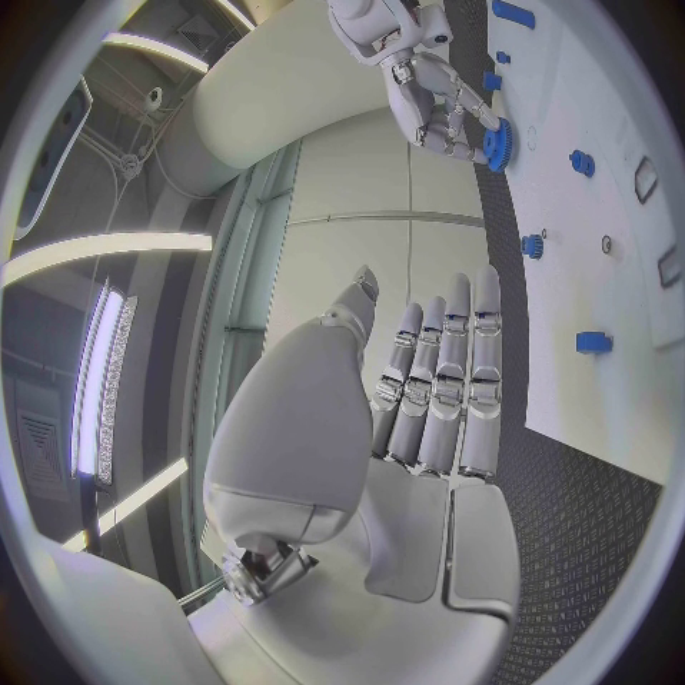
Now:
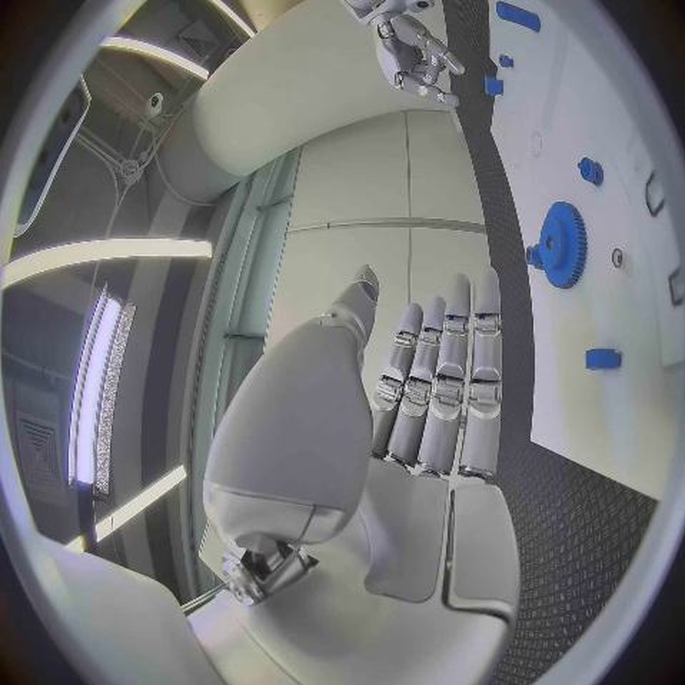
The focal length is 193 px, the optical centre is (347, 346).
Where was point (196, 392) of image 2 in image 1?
[197, 386]
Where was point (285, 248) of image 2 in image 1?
[285, 241]
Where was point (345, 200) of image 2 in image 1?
[345, 194]
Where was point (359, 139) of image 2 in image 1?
[359, 132]
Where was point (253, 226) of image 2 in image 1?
[253, 219]
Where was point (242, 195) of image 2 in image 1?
[242, 188]
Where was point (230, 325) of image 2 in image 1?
[231, 319]
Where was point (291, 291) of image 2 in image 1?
[291, 284]
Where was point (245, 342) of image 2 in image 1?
[245, 335]
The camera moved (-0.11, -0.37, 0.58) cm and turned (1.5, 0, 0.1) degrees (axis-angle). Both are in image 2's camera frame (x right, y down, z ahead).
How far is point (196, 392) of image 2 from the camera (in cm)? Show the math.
Same point in image 1: (197, 386)
Lens distortion: too large to triangulate
Depth by eye: about 144.9 cm
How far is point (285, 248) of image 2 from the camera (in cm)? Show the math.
Same point in image 1: (285, 241)
Lens distortion: too large to triangulate
Depth by eye: about 121.4 cm
